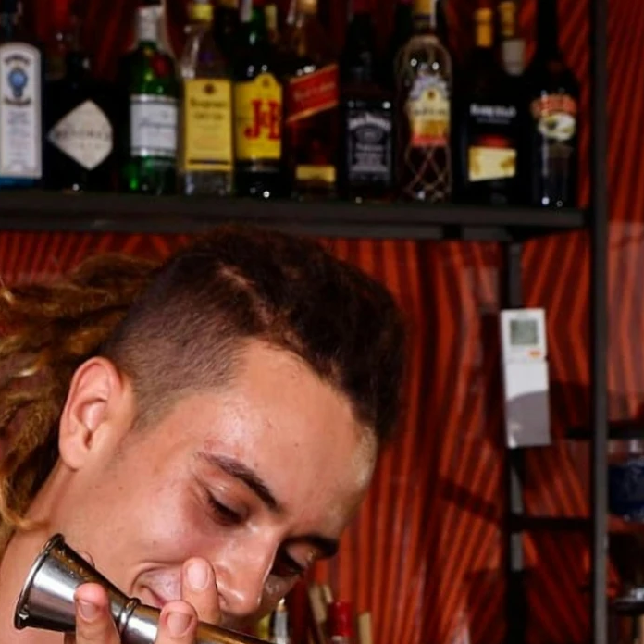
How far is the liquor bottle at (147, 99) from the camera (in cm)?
336.1
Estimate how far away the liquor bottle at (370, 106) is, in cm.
348.2
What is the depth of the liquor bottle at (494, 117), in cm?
355.7
